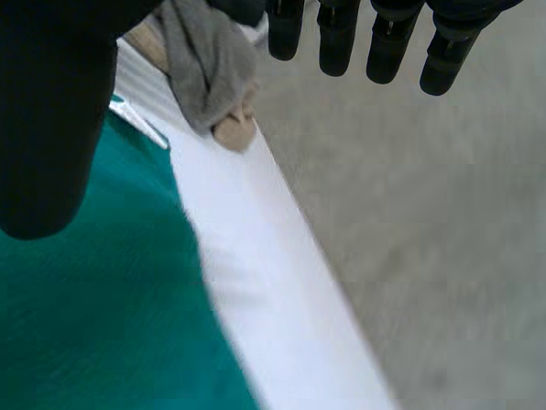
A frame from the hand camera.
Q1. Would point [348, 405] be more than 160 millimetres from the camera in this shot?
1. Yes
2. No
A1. 1. Yes

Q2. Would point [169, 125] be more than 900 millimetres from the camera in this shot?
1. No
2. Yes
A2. 1. No

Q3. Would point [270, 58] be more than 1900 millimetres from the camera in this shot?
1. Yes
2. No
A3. 2. No

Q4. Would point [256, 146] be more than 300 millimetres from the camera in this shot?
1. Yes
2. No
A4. 1. Yes

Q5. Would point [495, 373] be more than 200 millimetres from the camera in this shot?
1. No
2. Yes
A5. 2. Yes

